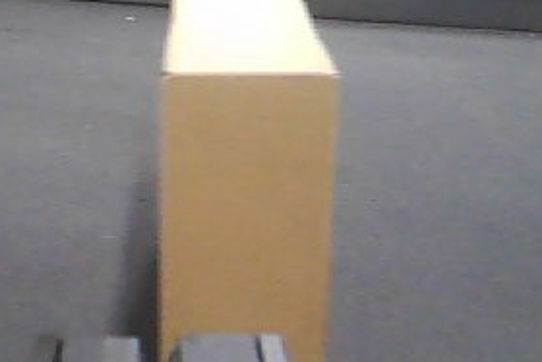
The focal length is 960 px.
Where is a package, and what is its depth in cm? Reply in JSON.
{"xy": [250, 179], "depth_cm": 29.3}
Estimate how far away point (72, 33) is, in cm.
91.9
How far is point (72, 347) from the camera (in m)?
0.116
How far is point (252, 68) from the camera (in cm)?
28.6
